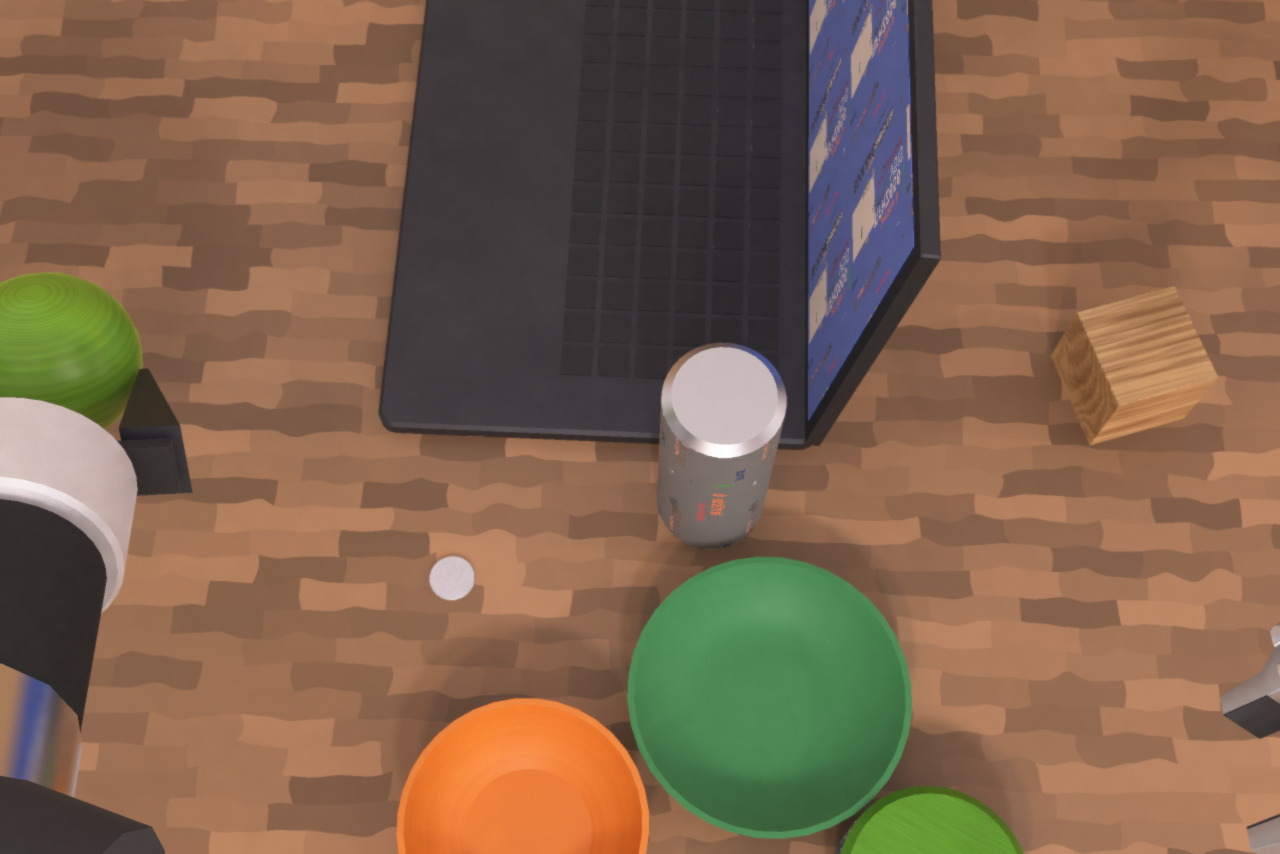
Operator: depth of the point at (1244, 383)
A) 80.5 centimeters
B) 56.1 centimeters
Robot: A)
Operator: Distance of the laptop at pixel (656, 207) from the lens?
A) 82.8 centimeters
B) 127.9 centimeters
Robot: A)
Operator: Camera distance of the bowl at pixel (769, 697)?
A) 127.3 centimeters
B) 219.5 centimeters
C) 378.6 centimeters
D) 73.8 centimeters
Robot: D)
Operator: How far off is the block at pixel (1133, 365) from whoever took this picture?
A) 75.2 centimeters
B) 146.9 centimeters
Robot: A)
